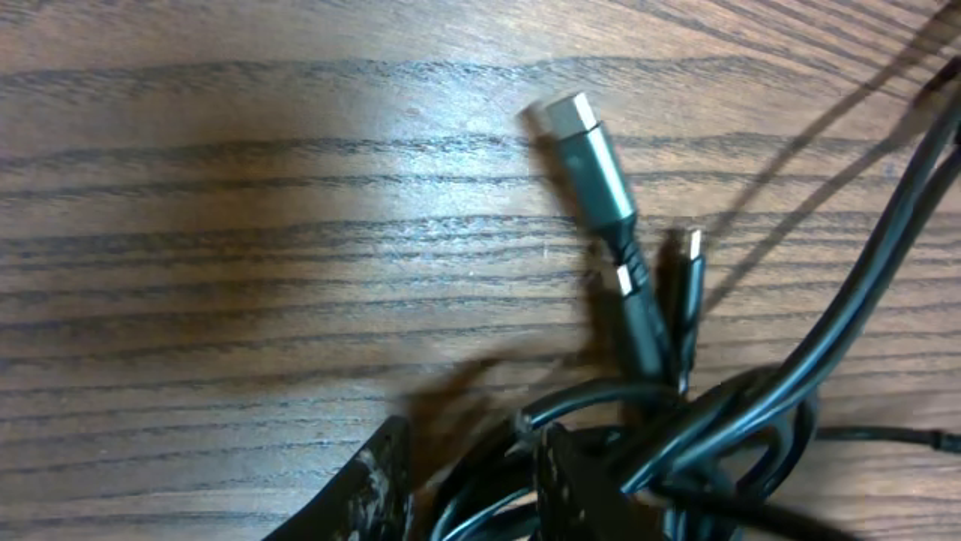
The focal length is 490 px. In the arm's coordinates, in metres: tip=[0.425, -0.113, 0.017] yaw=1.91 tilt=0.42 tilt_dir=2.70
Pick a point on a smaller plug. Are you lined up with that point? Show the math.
Smaller plug: at (689, 283)
Going straight down, the gripper lands at: (448, 395)
Offset right in the image ≈ 0.064 m
Offset up in the image ≈ 0.025 m
Image right, in the arm's axes = (cos(yaw), sin(yaw)) = (cos(1.91), sin(1.91)) = (-0.333, 0.943)
Image up, in the arm's axes = (-sin(yaw), cos(yaw)) = (-0.943, -0.333)
Move = offset right × image right + offset up × image up = 0.064 × (-0.333, 0.943) + 0.025 × (-0.943, -0.333) = (-0.045, 0.052) m
New position = tip + move = (0.425, -0.113) + (-0.045, 0.052) = (0.380, -0.061) m
Distance to move = √((-0.045)² + 0.052²) = 0.069 m
Lined up (within 0.02 m)? 0.069 ≥ 0.02, so no
